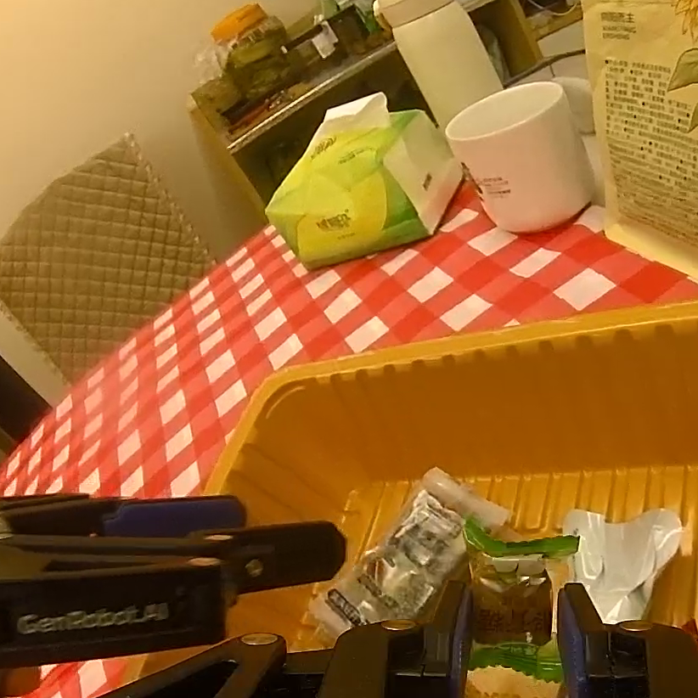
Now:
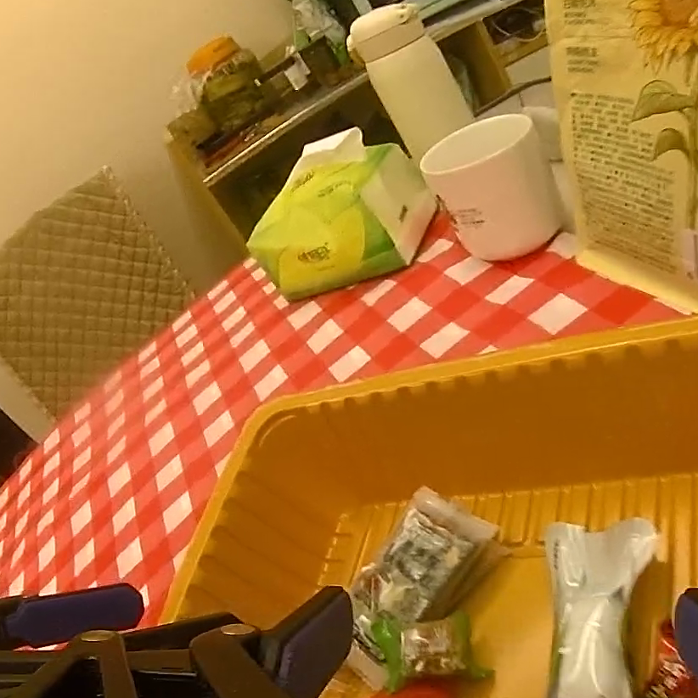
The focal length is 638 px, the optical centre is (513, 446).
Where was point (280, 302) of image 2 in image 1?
[299, 270]
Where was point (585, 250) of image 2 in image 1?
[615, 224]
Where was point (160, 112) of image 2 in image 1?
[184, 81]
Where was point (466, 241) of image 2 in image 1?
[491, 211]
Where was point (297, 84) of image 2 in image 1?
[324, 52]
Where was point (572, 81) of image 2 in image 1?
[606, 47]
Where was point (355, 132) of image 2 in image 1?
[379, 97]
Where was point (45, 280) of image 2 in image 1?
[64, 245]
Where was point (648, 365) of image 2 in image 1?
[680, 346]
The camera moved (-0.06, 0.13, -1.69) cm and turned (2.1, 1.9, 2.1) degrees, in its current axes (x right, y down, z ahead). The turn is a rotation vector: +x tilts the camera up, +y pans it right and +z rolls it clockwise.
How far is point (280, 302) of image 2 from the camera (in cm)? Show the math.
In image 1: (299, 270)
Lens distortion: too large to triangulate
Depth ≈ 56.1 cm
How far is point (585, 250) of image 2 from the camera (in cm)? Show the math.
In image 1: (615, 224)
Lens distortion: too large to triangulate
Depth ≈ 41.0 cm
